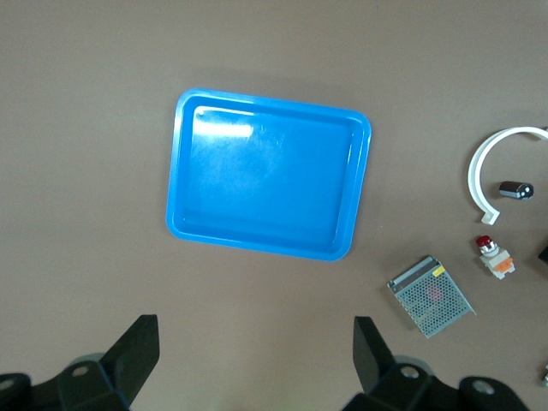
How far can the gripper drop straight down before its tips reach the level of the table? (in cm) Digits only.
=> 45.5
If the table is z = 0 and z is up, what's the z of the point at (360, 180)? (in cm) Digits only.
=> 2.9
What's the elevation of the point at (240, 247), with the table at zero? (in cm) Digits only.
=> 2.8
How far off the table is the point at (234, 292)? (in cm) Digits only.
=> 0.0
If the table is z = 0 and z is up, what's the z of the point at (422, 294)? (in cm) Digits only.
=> 3.6
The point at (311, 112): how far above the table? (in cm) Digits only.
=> 2.9
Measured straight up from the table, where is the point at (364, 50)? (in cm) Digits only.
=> 0.0
